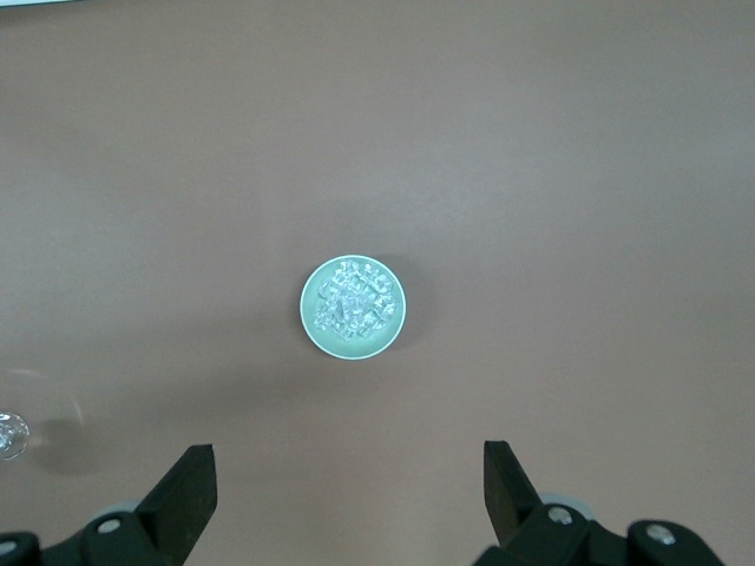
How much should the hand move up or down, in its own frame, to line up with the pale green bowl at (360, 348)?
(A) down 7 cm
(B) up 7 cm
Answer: A
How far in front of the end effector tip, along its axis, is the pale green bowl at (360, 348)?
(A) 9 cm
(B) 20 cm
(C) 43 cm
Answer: C
